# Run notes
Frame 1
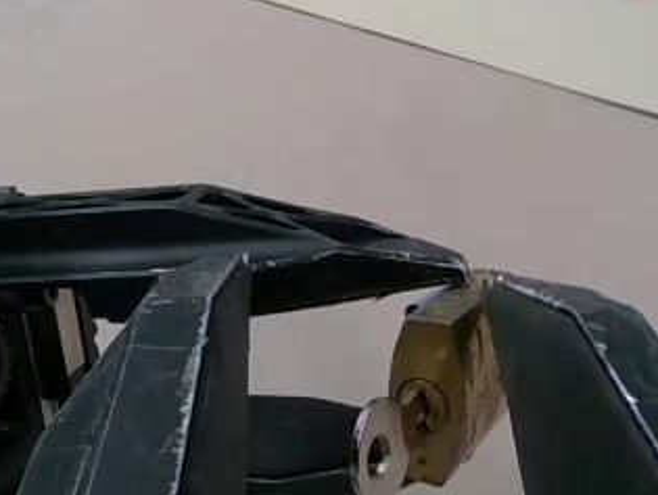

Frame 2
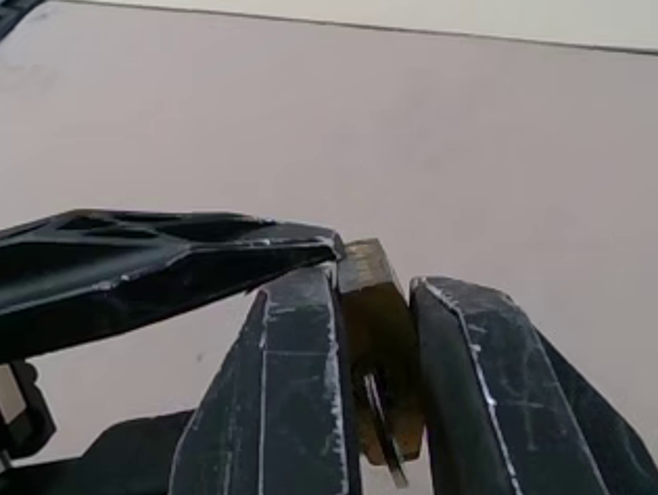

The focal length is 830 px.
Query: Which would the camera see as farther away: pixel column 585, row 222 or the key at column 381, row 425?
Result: pixel column 585, row 222
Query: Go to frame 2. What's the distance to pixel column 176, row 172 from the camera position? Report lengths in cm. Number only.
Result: 36.9
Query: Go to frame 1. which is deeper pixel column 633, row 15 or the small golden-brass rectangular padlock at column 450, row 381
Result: pixel column 633, row 15
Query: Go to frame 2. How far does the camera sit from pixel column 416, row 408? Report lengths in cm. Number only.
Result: 11.2
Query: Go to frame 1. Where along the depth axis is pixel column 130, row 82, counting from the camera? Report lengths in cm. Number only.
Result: 42.9
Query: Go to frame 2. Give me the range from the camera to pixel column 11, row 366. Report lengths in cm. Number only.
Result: 16.0
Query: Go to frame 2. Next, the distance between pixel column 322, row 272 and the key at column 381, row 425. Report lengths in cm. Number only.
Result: 2.6
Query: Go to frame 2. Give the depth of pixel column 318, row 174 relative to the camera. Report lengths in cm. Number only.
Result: 32.2
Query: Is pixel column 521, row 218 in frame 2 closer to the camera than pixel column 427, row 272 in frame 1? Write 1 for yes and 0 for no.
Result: 0
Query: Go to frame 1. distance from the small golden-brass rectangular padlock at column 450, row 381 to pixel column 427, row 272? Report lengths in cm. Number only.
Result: 1.7
